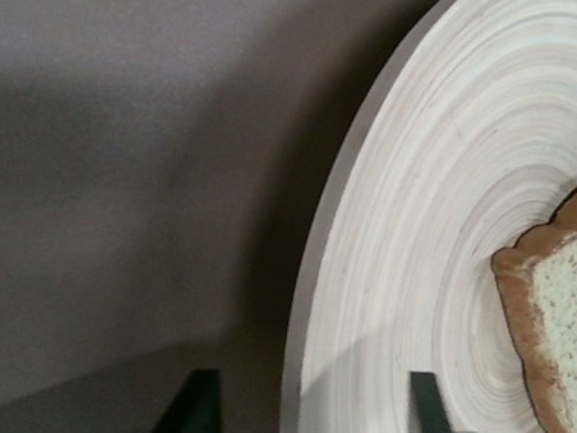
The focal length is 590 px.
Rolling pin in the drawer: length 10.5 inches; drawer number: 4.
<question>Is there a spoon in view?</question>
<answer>No, there is no spoon in view.</answer>
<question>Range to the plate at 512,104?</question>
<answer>8.9 in</answer>
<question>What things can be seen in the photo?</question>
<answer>Bread, a round plate, a grey-brown surface and dark gripper tips</answer>
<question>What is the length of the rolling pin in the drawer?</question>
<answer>10.5 inches</answer>
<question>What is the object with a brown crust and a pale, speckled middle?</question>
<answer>A slice of bread</answer>
